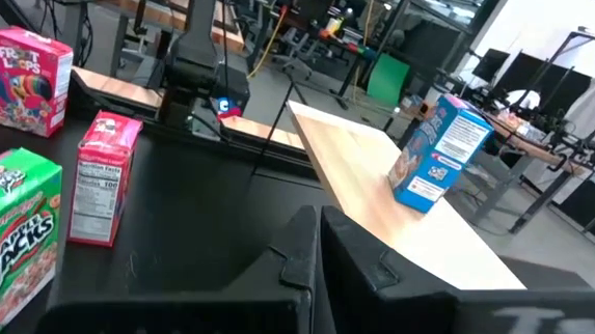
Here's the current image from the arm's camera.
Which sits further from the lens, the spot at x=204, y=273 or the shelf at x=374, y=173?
the shelf at x=374, y=173
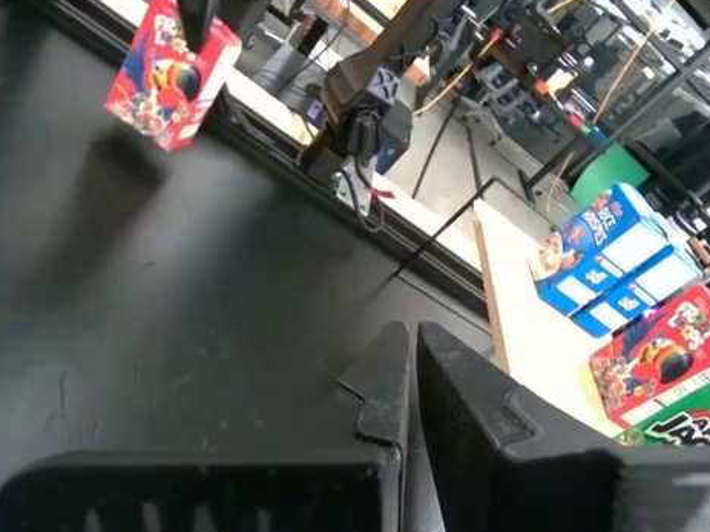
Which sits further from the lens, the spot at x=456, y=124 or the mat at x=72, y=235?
the spot at x=456, y=124
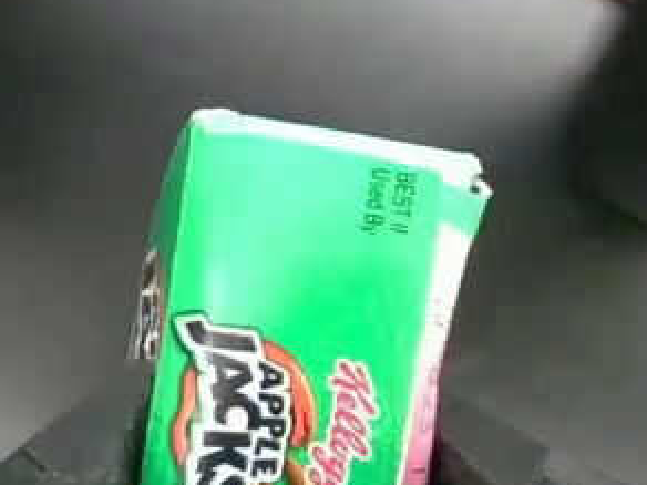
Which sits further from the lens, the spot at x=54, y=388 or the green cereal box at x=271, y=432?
the spot at x=54, y=388
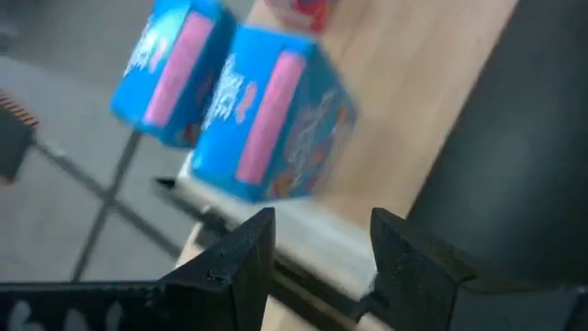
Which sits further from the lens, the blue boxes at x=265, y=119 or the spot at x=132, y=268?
the spot at x=132, y=268
